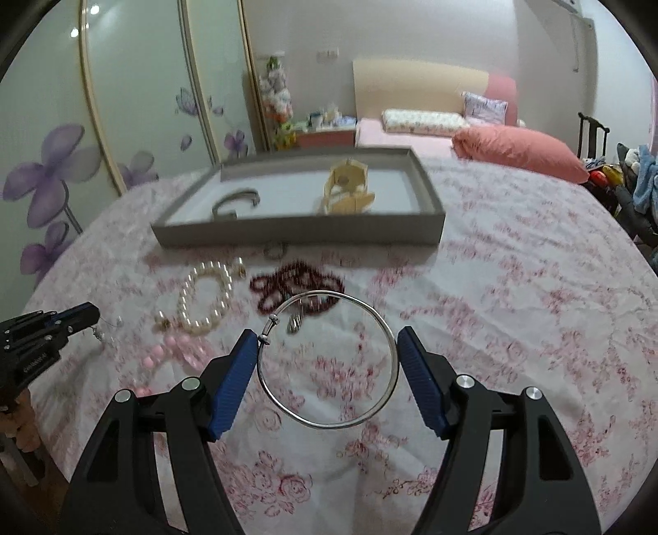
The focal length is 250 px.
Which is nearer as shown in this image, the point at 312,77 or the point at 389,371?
the point at 389,371

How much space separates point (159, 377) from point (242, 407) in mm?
76

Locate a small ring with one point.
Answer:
[274,250]

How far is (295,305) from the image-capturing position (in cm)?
19.0

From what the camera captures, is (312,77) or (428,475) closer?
(428,475)

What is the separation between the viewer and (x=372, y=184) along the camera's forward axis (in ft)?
1.062

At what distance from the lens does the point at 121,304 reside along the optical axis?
0.207 metres

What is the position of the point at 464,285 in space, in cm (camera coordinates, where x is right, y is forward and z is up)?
(10.9, 18.5, -1.4)

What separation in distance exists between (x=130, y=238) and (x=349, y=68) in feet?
7.003

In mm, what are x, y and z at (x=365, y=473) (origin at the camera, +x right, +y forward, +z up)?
(19, 99, -107)

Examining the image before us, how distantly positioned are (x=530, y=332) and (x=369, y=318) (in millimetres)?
127

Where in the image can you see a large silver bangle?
(329, 359)

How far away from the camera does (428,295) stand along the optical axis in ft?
0.599

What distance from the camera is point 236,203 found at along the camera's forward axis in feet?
1.074

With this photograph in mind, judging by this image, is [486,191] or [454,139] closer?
[486,191]

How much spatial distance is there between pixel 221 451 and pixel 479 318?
0.636 ft

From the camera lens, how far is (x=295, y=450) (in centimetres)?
11.2

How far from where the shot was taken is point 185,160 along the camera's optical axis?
1215 mm

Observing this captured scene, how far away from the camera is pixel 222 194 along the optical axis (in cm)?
36.0
